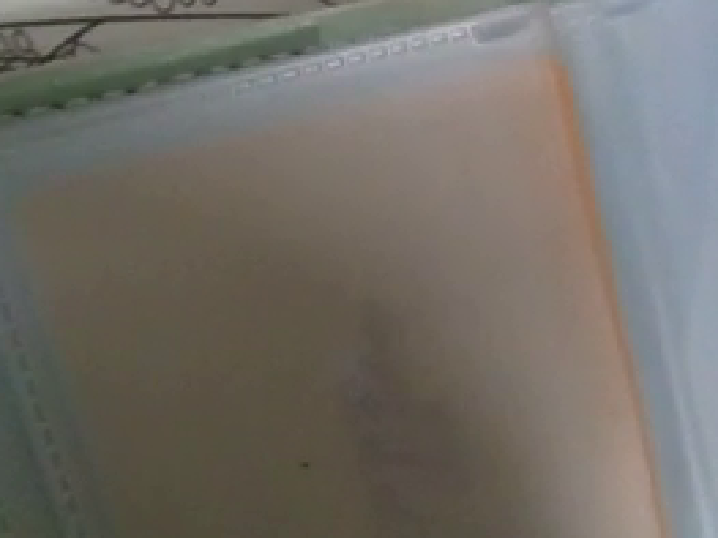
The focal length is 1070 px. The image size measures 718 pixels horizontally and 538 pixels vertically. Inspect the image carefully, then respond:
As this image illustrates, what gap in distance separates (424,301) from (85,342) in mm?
31

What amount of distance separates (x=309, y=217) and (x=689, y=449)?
0.051 metres

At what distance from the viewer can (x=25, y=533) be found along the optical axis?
3.61 inches

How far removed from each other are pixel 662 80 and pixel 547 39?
1.5 centimetres

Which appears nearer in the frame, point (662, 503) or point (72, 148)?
point (72, 148)

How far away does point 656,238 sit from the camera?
0.113 m

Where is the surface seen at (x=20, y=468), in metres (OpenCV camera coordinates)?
(-0.028, 0.017, 0.091)

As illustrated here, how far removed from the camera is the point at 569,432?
0.359 ft

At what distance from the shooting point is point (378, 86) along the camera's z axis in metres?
0.102

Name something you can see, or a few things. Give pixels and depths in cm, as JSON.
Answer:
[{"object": "orange credit card", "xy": [350, 465], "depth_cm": 10.0}]

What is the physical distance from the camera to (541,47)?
10.8 centimetres

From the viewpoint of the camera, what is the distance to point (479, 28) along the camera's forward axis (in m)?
0.107

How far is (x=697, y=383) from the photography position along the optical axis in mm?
115

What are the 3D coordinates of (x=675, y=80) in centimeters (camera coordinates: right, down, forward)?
(3.5, -2.1, 11.4)

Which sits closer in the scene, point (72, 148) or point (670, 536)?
point (72, 148)

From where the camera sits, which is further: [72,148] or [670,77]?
[670,77]

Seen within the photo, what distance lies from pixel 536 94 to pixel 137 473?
5.3cm

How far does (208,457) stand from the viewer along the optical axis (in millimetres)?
95
